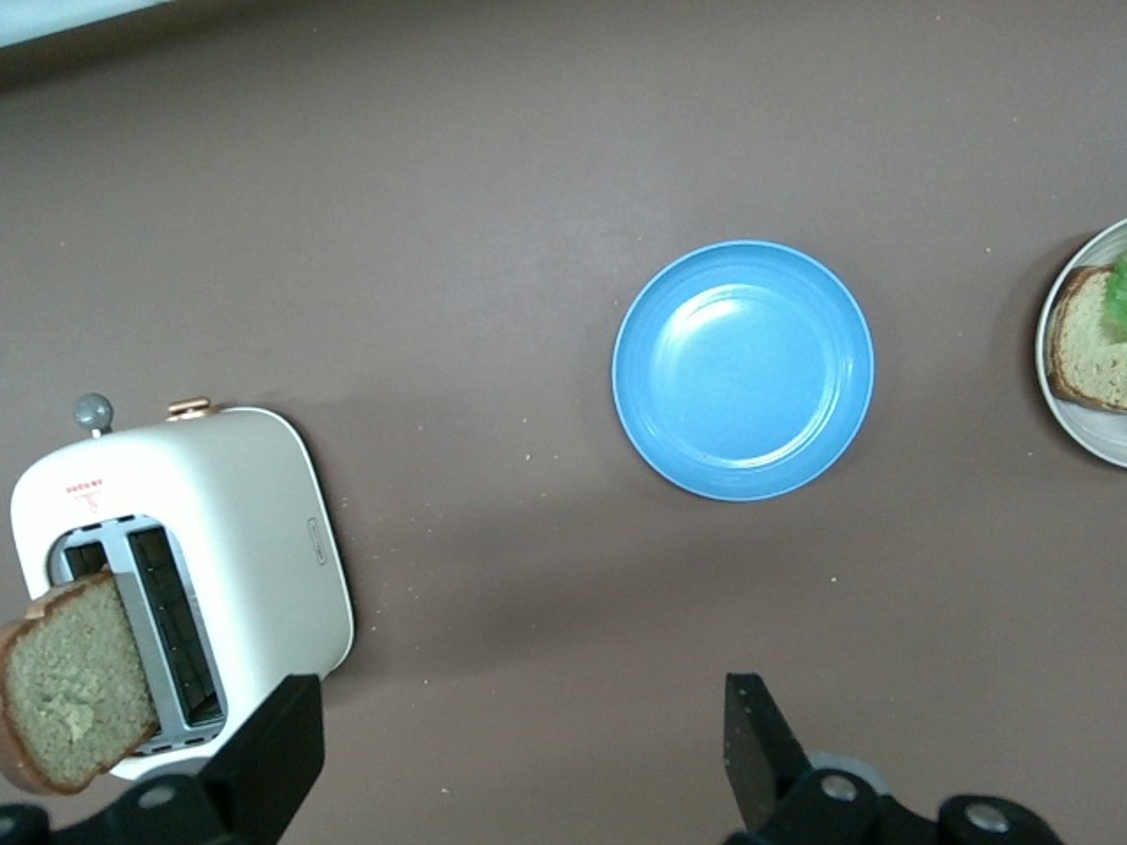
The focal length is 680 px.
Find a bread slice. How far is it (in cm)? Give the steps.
Position in the image: (76, 703)
Edges: (36, 602), (90, 781)
Size in pixels = √((90 − 36)² + (781 − 602)²) = 187 px
Physical size ≈ 10.5 cm
Distance from the camera = focal length × physical size ÷ size in pixels = 680 × 10.5 ÷ 187 = 38.2 cm
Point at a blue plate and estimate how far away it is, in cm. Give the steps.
Position in the image: (742, 370)
Edges: (650, 463), (836, 278)
Size in pixels = √((836 − 650)² + (463 − 278)²) = 262 px
Physical size ≈ 19.8 cm
Distance from the camera = focal length × physical size ÷ size in pixels = 680 × 19.8 ÷ 262 = 51.4 cm
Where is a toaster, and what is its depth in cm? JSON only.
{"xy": [198, 506], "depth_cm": 41.0}
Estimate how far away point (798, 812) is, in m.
0.10
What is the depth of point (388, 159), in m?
0.54
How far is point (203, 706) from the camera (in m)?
0.44
